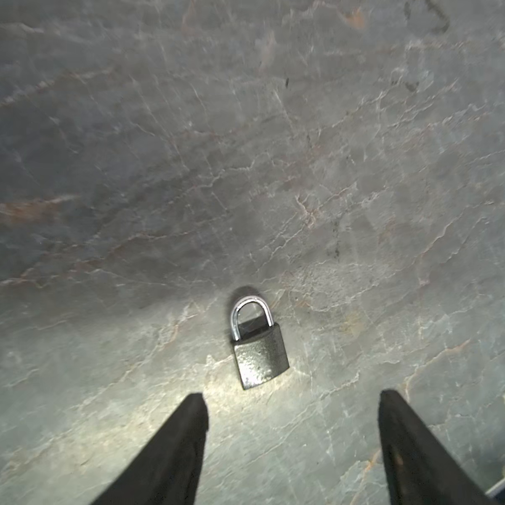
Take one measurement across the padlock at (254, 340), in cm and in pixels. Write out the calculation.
Real size ≈ 3.1 cm
Opposite edges: (232, 346), (281, 334)
Apparent size = √((281 − 232)² + (346 − 334)²) = 50 px
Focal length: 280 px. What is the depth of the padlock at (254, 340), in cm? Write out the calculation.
Depth = focal length × real size / apparent size = 280 × 3.1 / 50 = 17.4 cm
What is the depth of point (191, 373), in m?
0.171
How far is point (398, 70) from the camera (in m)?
0.226
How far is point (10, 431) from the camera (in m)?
0.140
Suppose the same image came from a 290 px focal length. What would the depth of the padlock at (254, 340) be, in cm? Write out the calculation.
Depth = focal length × real size / apparent size = 290 × 3.1 / 50 = 18.0 cm
